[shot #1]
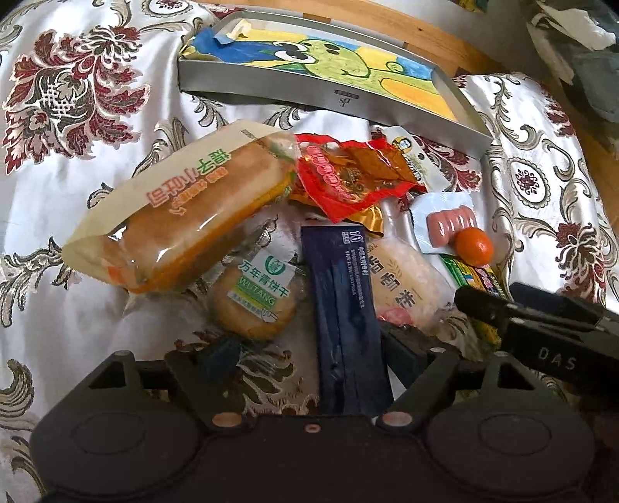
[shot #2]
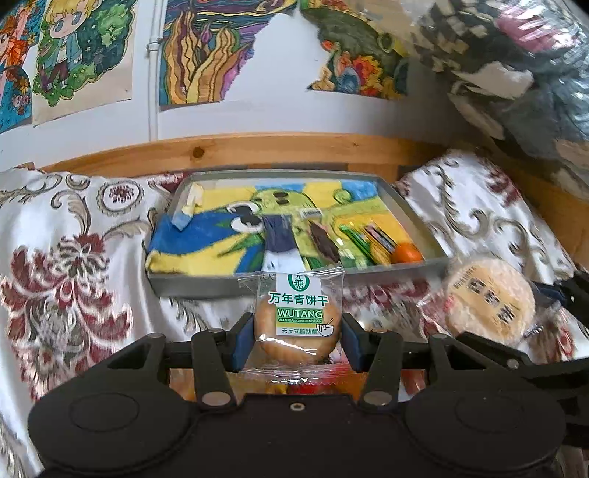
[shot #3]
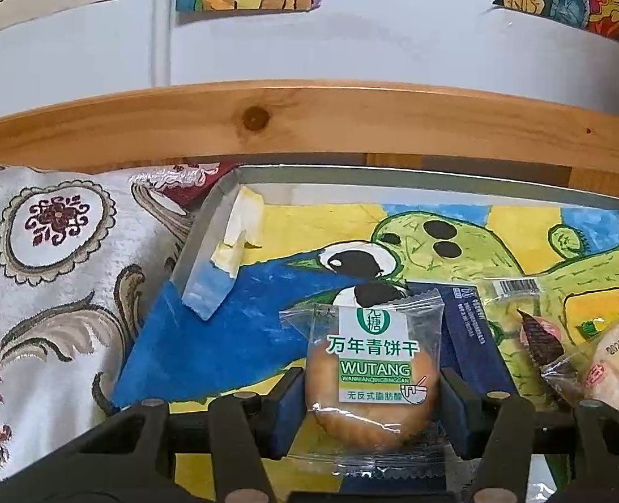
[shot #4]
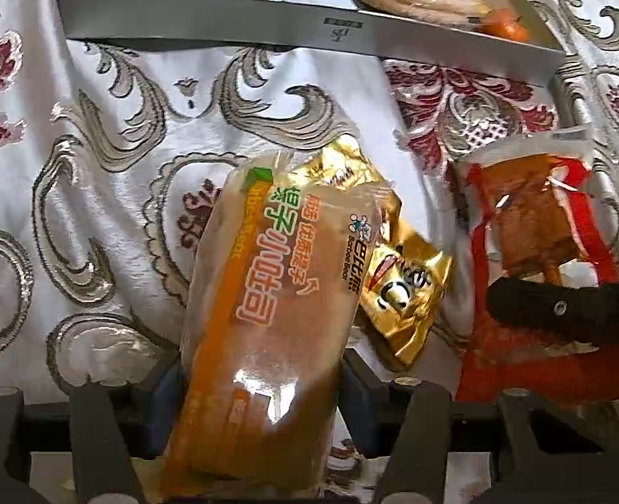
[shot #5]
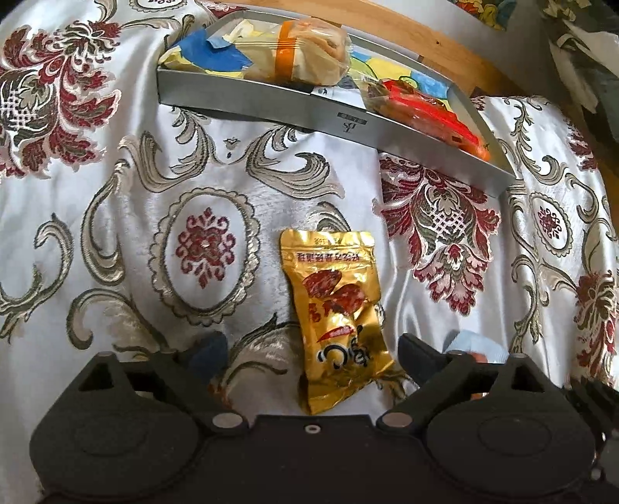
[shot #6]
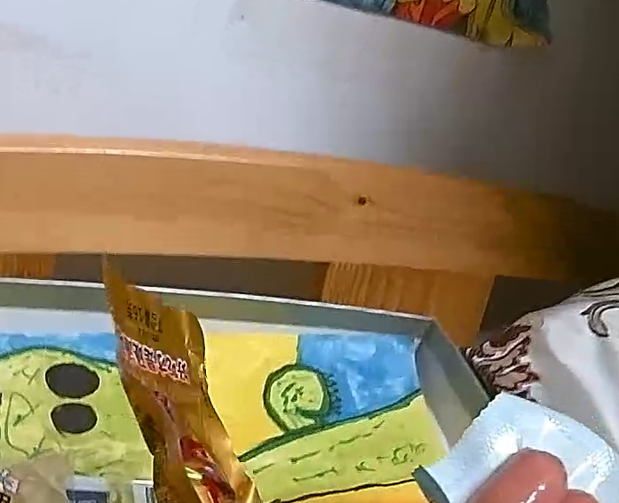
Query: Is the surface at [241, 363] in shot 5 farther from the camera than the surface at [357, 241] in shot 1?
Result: No.
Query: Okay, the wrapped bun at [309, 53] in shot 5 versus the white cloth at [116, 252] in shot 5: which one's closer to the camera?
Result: white cloth
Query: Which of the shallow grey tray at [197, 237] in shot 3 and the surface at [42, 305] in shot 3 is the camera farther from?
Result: shallow grey tray at [197, 237] in shot 3
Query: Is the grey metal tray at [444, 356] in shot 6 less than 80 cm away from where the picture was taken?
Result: Yes.
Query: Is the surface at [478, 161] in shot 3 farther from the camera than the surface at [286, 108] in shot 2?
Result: No.
